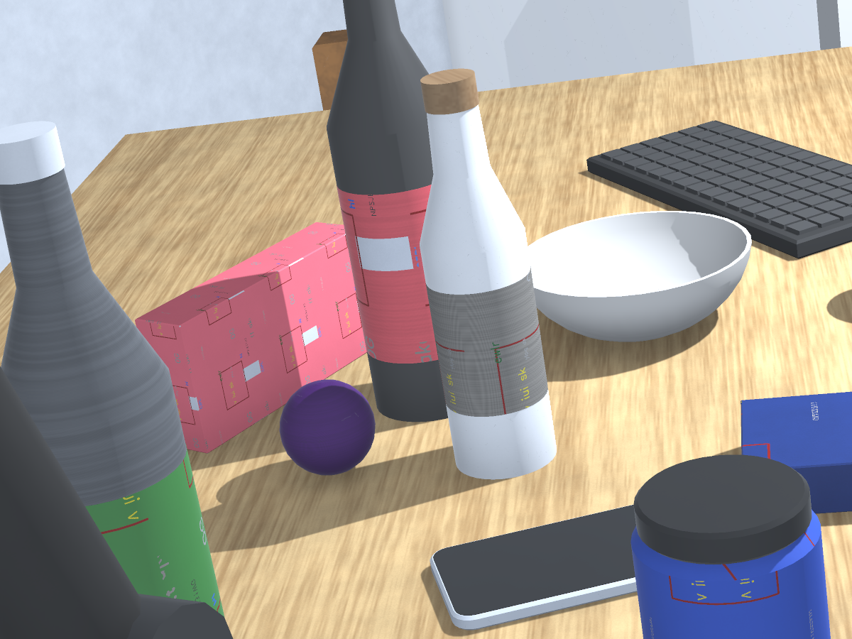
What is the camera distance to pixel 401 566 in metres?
0.995

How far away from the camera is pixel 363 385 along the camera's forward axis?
4.038 feet

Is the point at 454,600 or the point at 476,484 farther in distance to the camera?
the point at 476,484

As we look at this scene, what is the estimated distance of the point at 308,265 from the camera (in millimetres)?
1225

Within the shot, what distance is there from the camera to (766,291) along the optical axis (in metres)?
1.274

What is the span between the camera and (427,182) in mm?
1111

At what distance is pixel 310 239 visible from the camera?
1252 mm

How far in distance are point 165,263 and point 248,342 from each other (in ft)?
1.193

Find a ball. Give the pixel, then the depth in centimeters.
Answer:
(327,427), 108.0 centimeters

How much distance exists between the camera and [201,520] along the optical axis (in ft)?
2.688

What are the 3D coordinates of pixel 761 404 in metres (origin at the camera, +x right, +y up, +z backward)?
(0.188, -0.047, -1.045)

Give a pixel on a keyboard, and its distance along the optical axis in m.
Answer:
[741, 184], 1.439 m

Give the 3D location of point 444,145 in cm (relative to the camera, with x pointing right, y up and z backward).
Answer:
(1.0, 9.4, -101.8)

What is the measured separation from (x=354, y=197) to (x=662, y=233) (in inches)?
11.03

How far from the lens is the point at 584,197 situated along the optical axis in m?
1.521

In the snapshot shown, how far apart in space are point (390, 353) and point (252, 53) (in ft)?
9.349

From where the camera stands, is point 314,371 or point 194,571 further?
point 314,371

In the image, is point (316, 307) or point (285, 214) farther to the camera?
point (285, 214)

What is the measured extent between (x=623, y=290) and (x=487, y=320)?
28.2 cm
